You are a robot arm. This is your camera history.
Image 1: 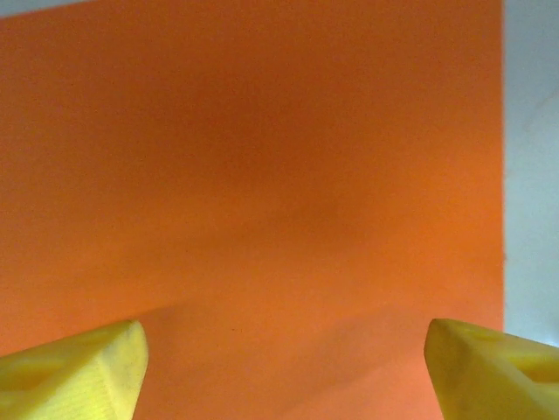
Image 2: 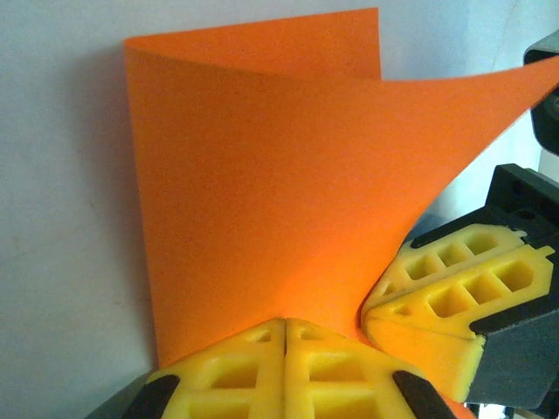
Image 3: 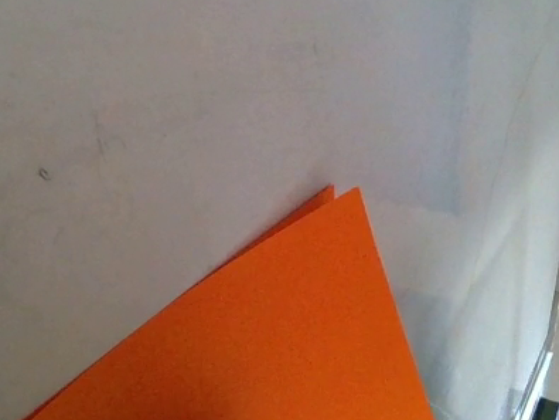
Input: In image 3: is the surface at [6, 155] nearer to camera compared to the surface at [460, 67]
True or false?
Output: true
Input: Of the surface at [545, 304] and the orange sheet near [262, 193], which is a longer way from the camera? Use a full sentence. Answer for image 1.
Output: For the surface at [545, 304] versus the orange sheet near [262, 193], the deeper object is the surface at [545, 304].
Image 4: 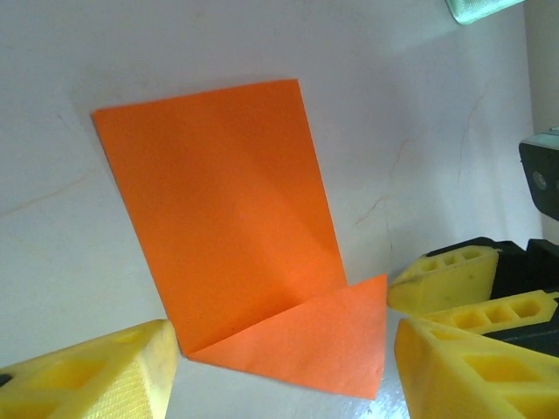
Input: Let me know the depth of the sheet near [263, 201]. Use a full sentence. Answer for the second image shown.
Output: The scene depth at the sheet near [263, 201] is 75 millimetres.
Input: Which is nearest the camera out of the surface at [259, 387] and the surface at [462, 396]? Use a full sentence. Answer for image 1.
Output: Comparing the surface at [259, 387] with the surface at [462, 396], the nearer to the camera is the surface at [462, 396].
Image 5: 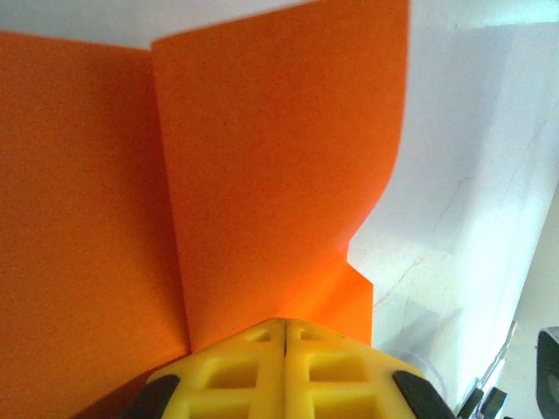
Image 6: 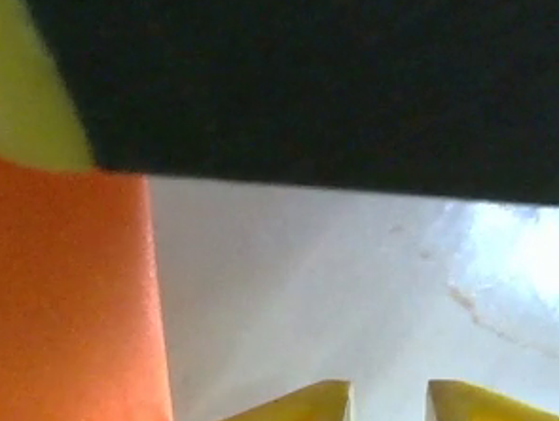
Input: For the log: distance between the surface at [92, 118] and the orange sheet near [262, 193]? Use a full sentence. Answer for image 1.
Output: Taking depth into account, the surface at [92, 118] and the orange sheet near [262, 193] are 54 millimetres apart.
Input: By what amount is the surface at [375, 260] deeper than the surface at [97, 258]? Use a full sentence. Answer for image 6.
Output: The camera's distance to the surface at [375, 260] is greater than its distance to the surface at [97, 258] by 36 millimetres.
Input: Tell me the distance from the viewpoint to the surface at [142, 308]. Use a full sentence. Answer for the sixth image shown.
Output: The distance from the camera to the surface at [142, 308] is 94 millimetres.
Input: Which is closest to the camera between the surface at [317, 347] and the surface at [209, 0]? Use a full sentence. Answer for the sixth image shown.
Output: Between the surface at [317, 347] and the surface at [209, 0], the one more in the foreground is the surface at [209, 0].
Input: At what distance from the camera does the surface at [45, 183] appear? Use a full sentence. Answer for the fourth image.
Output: Measured from the camera, the surface at [45, 183] is 104 millimetres away.
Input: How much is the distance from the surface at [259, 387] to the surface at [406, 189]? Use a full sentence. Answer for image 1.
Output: The surface at [406, 189] lies at a distance from the surface at [259, 387] of about 95 millimetres.
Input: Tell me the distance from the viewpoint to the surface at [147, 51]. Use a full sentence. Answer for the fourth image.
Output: The camera sees the surface at [147, 51] at a depth of 127 millimetres.
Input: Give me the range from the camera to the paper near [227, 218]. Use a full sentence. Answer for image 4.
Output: Looking through the camera, the paper near [227, 218] is about 148 millimetres away.
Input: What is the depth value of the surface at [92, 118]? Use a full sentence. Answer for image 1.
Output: The surface at [92, 118] has a depth from the camera of 96 millimetres.
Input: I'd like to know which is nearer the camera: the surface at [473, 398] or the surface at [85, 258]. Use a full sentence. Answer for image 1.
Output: When the surface at [473, 398] and the surface at [85, 258] are compared by distance to the camera, the closer is the surface at [473, 398].
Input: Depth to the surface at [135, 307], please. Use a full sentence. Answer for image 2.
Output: The surface at [135, 307] has a depth from the camera of 64 millimetres.
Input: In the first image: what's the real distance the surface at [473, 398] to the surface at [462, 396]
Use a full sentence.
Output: The distance from the surface at [473, 398] to the surface at [462, 396] is 5 millimetres.
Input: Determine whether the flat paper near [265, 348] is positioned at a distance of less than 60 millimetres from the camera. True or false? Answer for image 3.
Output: false
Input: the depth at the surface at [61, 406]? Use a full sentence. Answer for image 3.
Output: The distance from the camera to the surface at [61, 406] is 70 millimetres.
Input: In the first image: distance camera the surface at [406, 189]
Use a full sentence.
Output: As far as I can tell, the surface at [406, 189] is 119 millimetres from the camera.
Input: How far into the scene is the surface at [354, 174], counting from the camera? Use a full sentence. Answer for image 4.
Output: The surface at [354, 174] sits 210 millimetres from the camera.
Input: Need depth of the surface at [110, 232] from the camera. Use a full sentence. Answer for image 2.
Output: Measured from the camera, the surface at [110, 232] is 58 millimetres away.
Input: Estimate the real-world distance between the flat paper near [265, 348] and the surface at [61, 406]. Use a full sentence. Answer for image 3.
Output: The estimated distance from the surface at [61, 406] to the flat paper near [265, 348] is 47 millimetres.
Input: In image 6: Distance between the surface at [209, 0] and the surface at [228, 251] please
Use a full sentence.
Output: The surface at [228, 251] lies at a distance from the surface at [209, 0] of about 68 millimetres.
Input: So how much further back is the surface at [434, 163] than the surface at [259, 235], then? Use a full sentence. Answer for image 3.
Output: How much farther the surface at [434, 163] is than the surface at [259, 235] from the camera: 79 millimetres.
